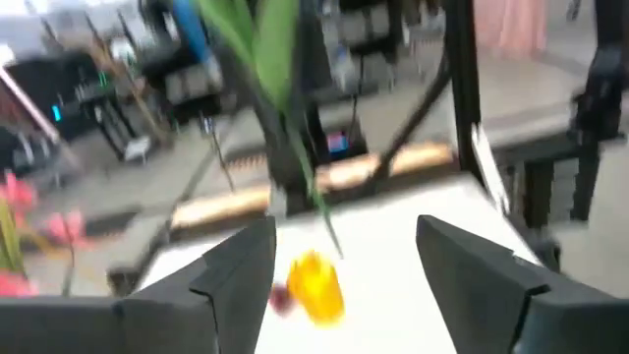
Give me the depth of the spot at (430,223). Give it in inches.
3.8 inches or so.
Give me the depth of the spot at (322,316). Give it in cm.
About 45.7 centimeters from the camera.
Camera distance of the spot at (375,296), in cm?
The camera is 48.1 centimeters from the spot at (375,296).
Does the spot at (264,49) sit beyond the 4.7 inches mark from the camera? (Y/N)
Y
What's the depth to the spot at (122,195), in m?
Somewhere near 3.576 meters.
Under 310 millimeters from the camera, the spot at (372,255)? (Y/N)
N
